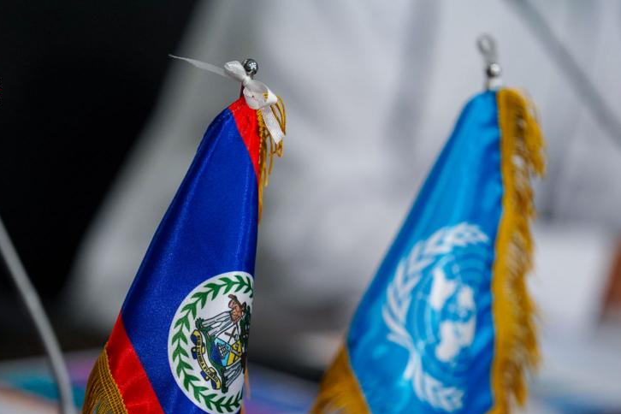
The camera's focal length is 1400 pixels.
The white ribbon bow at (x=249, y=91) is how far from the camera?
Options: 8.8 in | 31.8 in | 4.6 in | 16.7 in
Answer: 16.7 in
